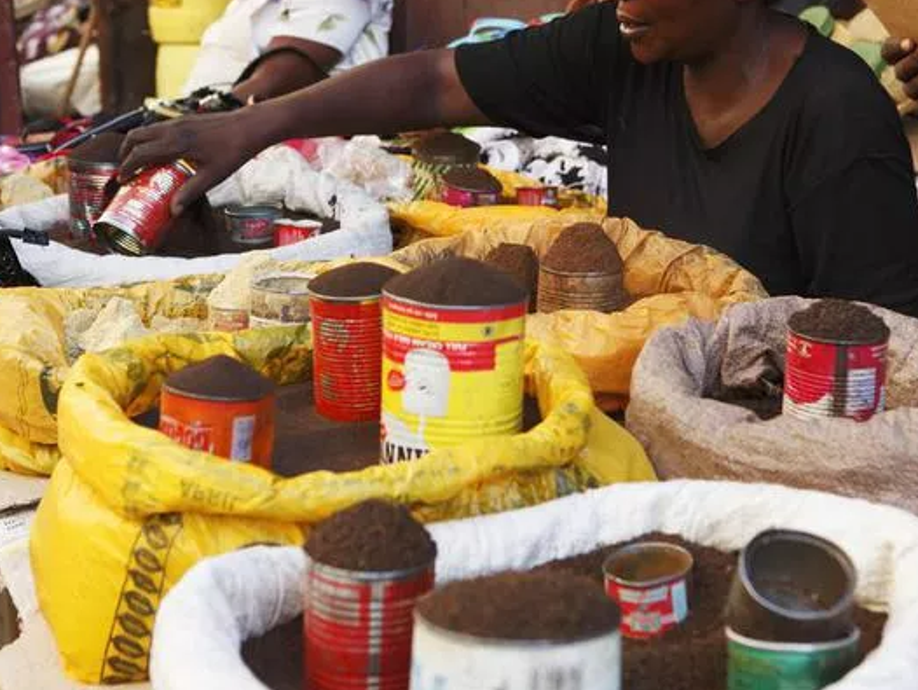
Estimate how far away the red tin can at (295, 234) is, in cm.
263.7
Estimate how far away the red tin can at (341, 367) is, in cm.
173.2
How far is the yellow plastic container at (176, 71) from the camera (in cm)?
621.1
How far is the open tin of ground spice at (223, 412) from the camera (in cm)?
148.4
